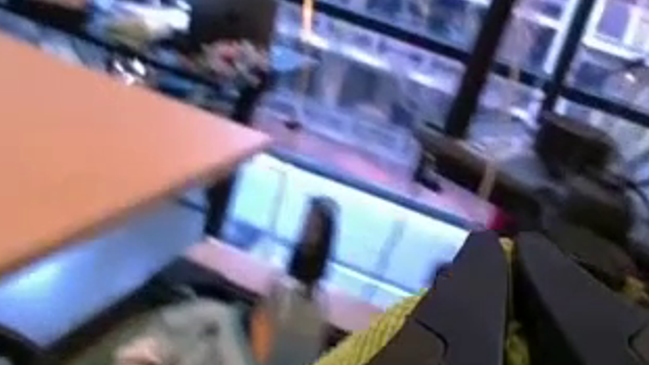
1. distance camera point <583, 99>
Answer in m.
Around 2.931 meters
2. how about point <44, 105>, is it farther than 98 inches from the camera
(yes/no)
No
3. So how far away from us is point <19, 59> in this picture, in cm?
Around 127.9 centimeters
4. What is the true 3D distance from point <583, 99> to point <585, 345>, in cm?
Around 311.4 centimeters
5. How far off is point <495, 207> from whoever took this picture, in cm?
Around 102.6 centimeters
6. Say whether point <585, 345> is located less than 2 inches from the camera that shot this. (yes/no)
No
